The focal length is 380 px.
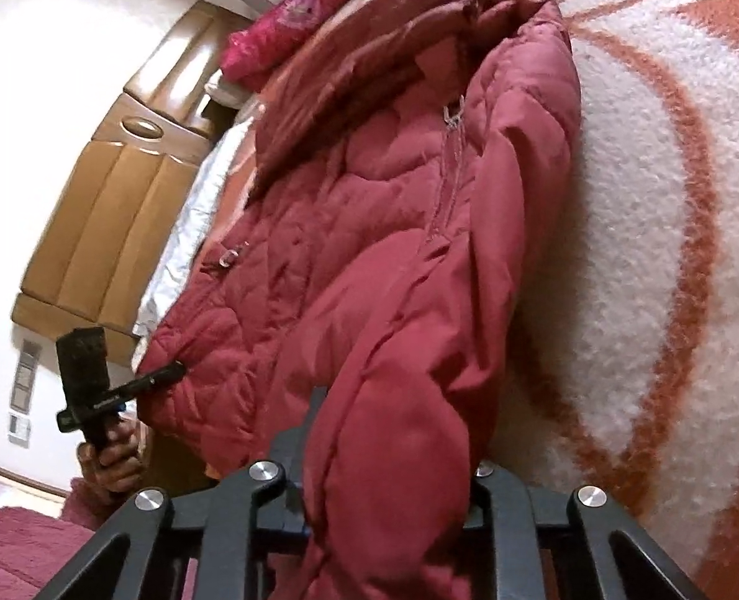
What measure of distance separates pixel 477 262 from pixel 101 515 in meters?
0.52

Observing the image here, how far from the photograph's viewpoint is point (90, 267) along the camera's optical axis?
41.89 inches

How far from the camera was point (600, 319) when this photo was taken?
0.427 feet

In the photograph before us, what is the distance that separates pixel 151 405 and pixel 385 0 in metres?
0.50

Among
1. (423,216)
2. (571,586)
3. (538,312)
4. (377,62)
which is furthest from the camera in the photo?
(377,62)

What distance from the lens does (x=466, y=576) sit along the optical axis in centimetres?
6.4

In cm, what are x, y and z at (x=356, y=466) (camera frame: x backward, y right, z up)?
(-7.8, -0.3, -3.6)

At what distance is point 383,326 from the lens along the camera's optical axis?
0.10 meters

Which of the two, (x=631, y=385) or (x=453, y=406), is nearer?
(x=453, y=406)

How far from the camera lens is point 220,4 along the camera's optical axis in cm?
145.4

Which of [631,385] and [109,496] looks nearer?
[631,385]

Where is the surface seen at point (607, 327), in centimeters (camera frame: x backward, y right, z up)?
(-12.7, 9.1, -1.1)

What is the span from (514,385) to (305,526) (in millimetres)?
111

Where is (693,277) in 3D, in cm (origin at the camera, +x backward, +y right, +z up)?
(-10.1, 11.7, 0.8)

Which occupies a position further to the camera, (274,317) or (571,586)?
(274,317)

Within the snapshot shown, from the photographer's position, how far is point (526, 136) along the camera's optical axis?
116 mm

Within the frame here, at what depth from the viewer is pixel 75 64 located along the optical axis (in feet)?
3.45

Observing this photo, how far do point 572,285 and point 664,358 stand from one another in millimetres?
54

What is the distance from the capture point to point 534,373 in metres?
0.14

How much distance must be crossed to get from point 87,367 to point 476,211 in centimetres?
43.9

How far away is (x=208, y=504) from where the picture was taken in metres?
0.07

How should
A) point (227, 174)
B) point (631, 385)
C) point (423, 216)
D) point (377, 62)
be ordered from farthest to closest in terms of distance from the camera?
point (227, 174), point (377, 62), point (423, 216), point (631, 385)

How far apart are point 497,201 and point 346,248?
5.50 inches
